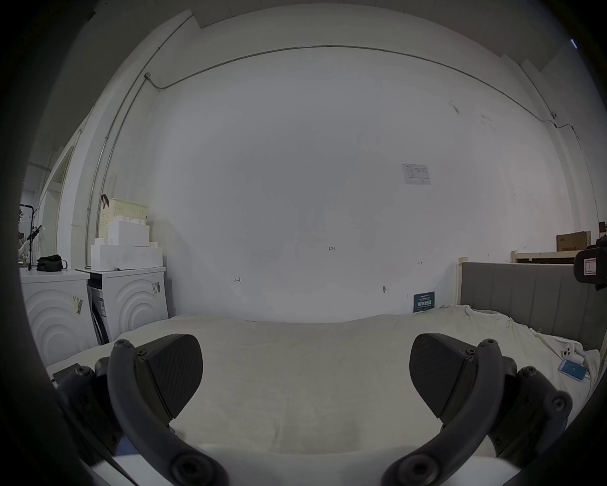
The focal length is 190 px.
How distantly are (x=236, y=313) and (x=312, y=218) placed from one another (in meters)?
0.846

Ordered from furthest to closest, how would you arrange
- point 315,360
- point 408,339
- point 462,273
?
point 462,273
point 408,339
point 315,360

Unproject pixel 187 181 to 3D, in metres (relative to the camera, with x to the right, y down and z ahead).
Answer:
(-0.966, -0.509, 1.324)

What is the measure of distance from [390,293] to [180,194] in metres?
1.772

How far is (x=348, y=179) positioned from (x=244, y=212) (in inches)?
29.43

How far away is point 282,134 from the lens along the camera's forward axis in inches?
49.89

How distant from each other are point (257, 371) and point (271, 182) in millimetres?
1117

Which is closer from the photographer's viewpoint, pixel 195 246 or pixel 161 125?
pixel 195 246

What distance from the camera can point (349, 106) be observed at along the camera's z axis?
1.238 meters

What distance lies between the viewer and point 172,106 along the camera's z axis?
56.40 inches

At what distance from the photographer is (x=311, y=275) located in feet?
3.910

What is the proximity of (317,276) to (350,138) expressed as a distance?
1016 millimetres

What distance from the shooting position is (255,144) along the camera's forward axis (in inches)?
50.50

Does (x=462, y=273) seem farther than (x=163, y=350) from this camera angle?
Yes

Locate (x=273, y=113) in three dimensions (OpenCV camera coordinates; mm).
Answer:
(-250, -1051, 1289)

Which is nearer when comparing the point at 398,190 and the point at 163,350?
the point at 163,350

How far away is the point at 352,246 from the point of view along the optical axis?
1.182 meters

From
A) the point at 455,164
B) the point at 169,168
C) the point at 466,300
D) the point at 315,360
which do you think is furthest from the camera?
the point at 169,168

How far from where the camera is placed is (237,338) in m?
0.841

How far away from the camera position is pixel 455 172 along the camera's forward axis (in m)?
1.132

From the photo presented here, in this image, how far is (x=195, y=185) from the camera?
1.312 meters

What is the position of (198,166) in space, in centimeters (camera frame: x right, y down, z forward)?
(-87.0, -62.7, 132.1)

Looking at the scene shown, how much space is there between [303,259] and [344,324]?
481 millimetres
